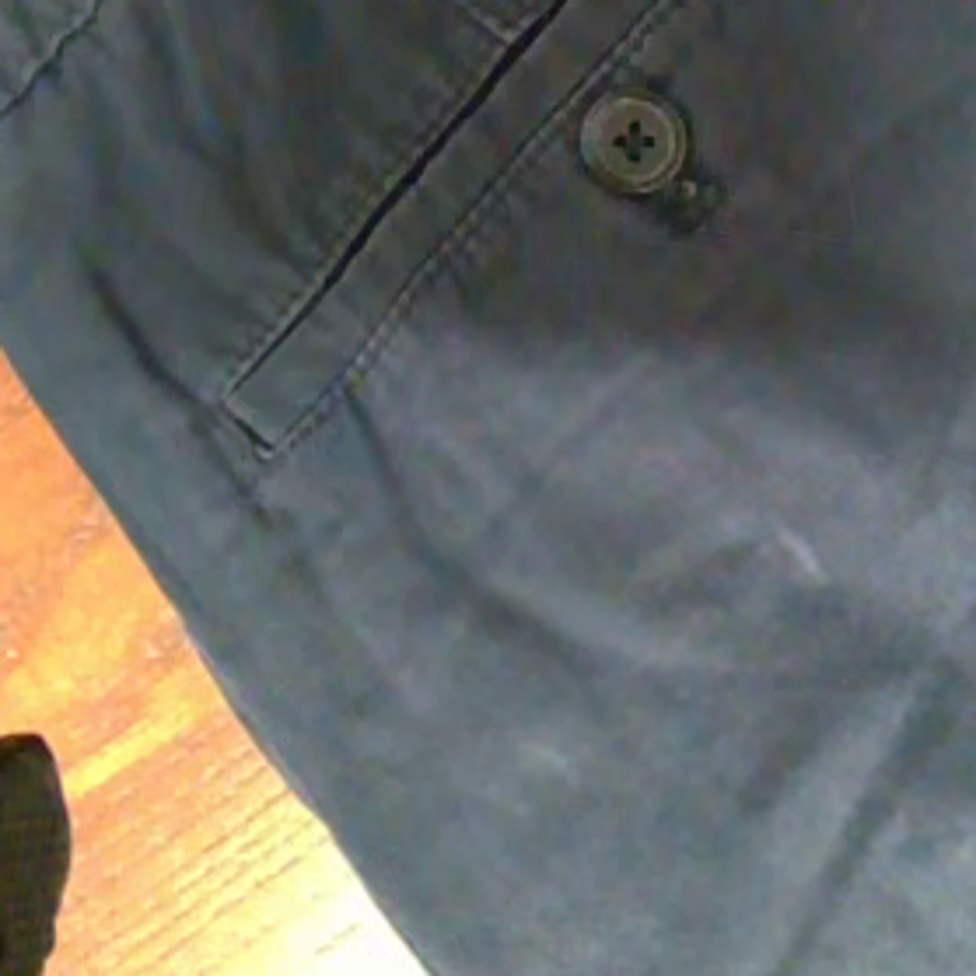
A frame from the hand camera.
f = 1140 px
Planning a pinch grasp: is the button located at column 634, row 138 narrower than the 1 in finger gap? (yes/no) Yes
